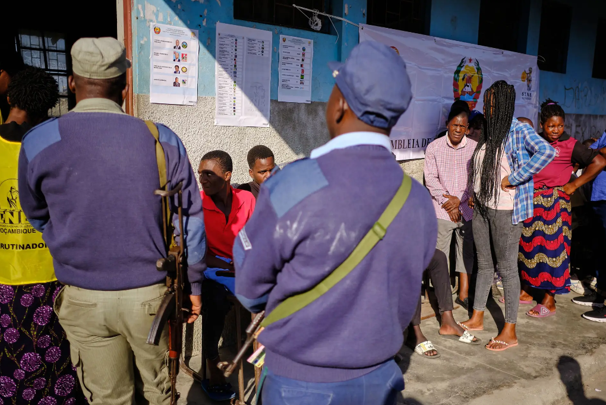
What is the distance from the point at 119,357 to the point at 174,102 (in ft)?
6.84

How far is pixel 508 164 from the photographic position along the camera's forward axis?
3.98 metres

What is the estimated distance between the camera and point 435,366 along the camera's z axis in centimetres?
380

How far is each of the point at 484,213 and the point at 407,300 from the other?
2751 millimetres

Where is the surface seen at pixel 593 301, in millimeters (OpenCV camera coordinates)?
(3073, 1054, 5260)

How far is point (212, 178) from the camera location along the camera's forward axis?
332cm

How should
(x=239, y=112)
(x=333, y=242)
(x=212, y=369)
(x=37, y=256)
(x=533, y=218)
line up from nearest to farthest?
(x=333, y=242)
(x=37, y=256)
(x=212, y=369)
(x=239, y=112)
(x=533, y=218)

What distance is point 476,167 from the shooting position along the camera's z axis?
4140 mm

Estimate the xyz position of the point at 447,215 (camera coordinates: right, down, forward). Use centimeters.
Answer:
(139, 13, 478)

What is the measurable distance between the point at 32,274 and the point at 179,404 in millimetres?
1364

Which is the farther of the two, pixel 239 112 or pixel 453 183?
pixel 453 183

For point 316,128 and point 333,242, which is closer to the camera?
point 333,242

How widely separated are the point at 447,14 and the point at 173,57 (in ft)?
11.1

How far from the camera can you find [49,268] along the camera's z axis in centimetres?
246

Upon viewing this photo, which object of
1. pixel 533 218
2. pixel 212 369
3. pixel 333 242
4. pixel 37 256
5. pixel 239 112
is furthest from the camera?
pixel 533 218

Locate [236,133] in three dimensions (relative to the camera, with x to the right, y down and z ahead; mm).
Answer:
(-539, -558, 4008)

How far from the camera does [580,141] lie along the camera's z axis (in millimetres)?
7450

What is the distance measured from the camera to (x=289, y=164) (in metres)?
1.45

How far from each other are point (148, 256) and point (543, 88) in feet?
21.4

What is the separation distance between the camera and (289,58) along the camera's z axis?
13.8 feet

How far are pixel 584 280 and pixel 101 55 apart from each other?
6.02 m

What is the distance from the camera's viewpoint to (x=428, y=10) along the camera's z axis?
5.40 metres

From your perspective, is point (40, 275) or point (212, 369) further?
point (212, 369)
